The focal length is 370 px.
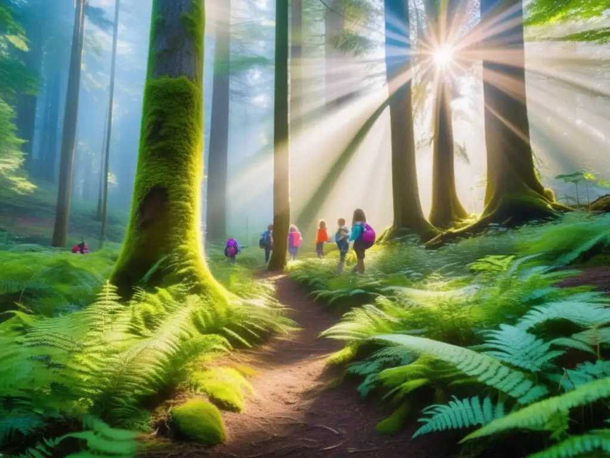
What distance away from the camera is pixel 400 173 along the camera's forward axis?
11.9m

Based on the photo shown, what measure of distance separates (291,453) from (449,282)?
3.11 metres

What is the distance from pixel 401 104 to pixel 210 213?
11772mm

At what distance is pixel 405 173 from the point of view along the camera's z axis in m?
11.8

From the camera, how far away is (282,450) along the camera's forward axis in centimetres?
245

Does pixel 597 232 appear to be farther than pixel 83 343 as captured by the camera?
Yes

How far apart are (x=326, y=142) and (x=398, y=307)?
16.7 meters

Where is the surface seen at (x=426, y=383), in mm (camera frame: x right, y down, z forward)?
(819, 1047, 2482)

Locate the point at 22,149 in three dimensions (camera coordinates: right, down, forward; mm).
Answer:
(-25277, -7079, 32897)

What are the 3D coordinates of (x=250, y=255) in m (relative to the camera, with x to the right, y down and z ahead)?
(-2.61, 1.26, 17.44)

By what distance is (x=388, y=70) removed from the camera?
12849 mm

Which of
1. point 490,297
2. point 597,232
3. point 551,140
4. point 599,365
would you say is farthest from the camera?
point 551,140

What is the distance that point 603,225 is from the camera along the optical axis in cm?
480

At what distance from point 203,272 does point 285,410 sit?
2.31 metres

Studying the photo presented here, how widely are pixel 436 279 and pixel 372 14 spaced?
15.0 metres

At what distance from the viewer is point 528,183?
9464 mm

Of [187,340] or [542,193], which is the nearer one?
[187,340]

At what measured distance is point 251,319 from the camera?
16.2 feet

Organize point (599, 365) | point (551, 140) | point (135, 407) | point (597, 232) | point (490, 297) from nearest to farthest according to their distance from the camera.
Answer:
point (599, 365)
point (135, 407)
point (490, 297)
point (597, 232)
point (551, 140)

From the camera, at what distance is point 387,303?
4136 millimetres

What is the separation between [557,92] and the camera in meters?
31.4

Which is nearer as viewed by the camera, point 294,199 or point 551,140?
point 294,199

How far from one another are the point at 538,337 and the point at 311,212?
16586mm
